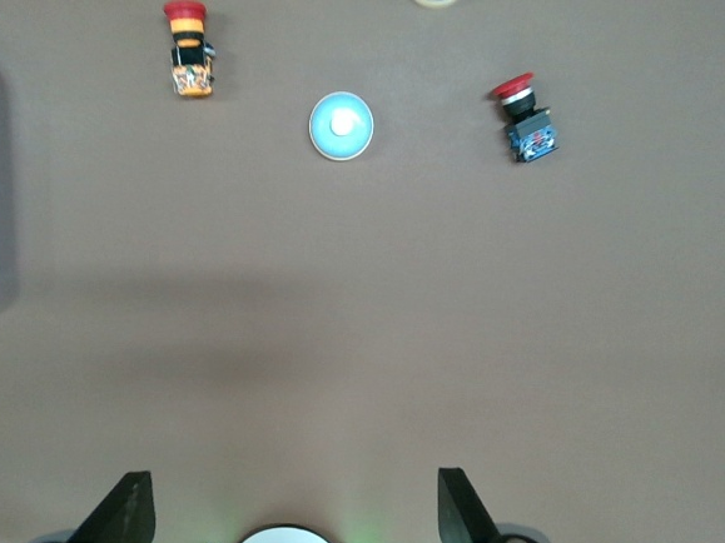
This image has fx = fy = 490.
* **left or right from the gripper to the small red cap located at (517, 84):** right
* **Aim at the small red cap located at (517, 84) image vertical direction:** up
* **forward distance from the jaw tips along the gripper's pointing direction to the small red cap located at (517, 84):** 31.4 cm
